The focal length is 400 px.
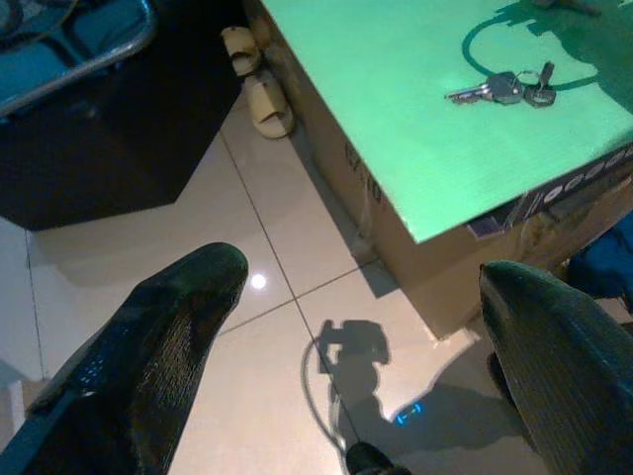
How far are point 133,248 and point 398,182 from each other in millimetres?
810

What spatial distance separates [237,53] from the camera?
1008mm

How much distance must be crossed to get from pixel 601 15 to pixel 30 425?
1.356 feet

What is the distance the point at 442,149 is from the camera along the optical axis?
0.271 metres

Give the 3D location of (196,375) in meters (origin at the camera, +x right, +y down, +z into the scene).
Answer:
(-0.026, 0.029, 0.084)

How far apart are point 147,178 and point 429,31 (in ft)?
2.279

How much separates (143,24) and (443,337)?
0.792m

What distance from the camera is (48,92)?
68.4 centimetres

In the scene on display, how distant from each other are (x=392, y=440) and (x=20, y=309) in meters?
0.853

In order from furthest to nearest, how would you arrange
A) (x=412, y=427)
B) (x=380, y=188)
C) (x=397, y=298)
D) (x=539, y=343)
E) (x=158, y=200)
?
(x=158, y=200)
(x=397, y=298)
(x=412, y=427)
(x=380, y=188)
(x=539, y=343)

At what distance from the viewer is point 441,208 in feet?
0.831

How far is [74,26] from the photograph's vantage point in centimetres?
75.4

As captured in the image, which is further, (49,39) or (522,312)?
(49,39)

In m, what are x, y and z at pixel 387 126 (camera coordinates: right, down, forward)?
(0.047, -0.080, 0.282)

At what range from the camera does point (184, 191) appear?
951mm

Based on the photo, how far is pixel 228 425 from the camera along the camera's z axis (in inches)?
29.52

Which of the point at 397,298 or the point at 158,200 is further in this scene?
the point at 158,200

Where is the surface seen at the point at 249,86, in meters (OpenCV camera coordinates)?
(-0.181, -0.383, 1.001)

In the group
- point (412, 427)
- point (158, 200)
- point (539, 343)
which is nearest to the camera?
point (539, 343)

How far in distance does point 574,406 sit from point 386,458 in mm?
718

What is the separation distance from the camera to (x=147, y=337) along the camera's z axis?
0.063 meters

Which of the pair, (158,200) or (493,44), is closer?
(493,44)

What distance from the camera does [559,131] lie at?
269mm
